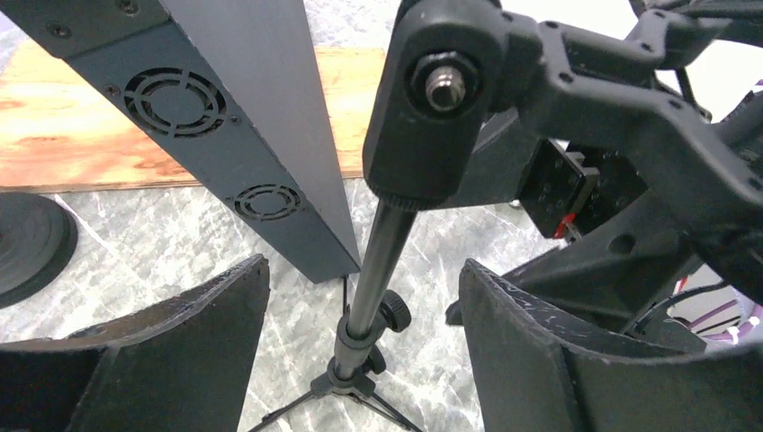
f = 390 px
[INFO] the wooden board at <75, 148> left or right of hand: left
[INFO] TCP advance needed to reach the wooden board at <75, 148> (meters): 0.21
